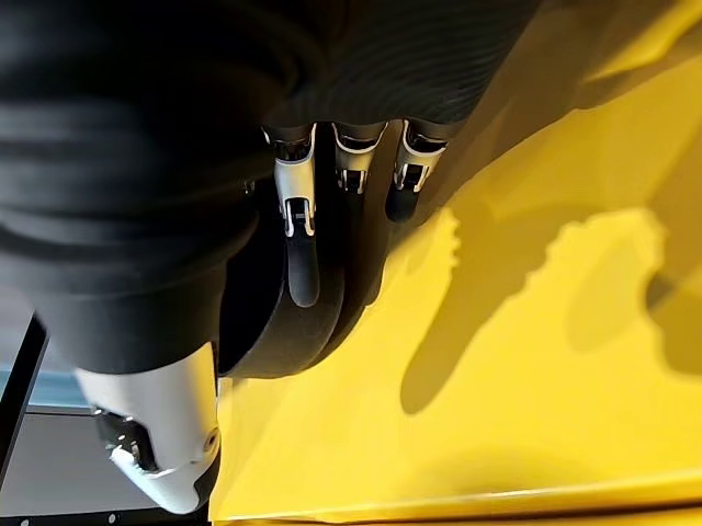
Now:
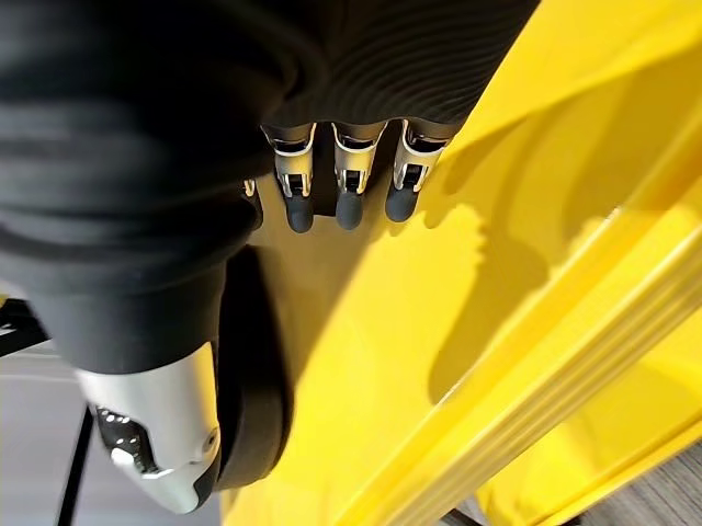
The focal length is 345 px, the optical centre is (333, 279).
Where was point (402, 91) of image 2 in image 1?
on the gripper
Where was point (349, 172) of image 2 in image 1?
on the gripper
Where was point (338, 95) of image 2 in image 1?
on the gripper
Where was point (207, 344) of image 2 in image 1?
on the gripper
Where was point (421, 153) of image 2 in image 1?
on the gripper
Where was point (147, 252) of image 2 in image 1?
on the gripper
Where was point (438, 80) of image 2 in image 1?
on the gripper
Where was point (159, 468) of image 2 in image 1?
on the gripper
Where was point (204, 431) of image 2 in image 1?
on the gripper
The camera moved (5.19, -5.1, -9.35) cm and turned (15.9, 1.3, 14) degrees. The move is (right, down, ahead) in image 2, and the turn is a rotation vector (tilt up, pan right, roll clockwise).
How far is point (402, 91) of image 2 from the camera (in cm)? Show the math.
Match in image 1: it moves with the camera, so can't triangulate
Depth by eye ≈ 7.5 cm
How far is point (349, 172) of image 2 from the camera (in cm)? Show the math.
Match in image 1: it moves with the camera, so can't triangulate
Depth by eye ≈ 14.3 cm
